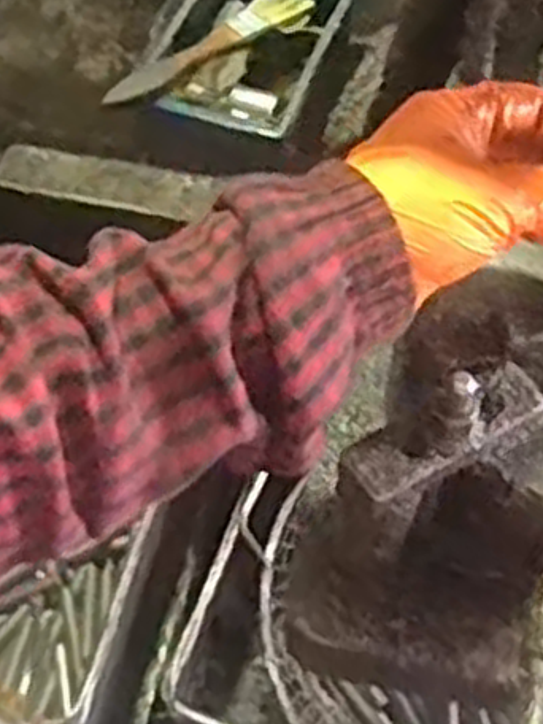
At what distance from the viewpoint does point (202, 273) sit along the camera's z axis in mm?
402

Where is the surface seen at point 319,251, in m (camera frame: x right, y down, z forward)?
(0.017, -0.039, 0.402)

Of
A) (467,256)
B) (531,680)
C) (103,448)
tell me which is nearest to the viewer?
(103,448)

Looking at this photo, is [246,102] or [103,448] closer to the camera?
[103,448]

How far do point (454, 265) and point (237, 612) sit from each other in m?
0.596

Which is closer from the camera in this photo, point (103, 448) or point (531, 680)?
point (103, 448)

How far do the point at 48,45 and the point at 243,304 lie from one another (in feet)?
4.848

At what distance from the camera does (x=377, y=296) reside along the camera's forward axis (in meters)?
0.424

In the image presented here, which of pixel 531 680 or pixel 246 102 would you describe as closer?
pixel 531 680

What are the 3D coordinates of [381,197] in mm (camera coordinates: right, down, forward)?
(40, -60, 415)

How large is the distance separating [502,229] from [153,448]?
0.154m

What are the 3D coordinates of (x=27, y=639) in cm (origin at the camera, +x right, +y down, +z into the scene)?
(-17.7, 20.0, 85.7)

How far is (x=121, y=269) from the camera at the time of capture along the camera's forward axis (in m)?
0.398

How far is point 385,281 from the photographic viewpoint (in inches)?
16.59

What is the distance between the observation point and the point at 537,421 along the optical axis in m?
0.499

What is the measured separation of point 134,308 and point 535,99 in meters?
0.193

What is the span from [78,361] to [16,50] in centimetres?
155.2

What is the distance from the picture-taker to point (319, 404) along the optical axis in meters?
0.412

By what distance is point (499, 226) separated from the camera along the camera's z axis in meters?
0.431

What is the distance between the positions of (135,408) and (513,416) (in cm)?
17.7

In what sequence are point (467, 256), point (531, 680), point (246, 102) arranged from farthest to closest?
point (246, 102) → point (531, 680) → point (467, 256)

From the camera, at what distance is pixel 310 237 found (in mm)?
403

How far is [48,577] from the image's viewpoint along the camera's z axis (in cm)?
89.0
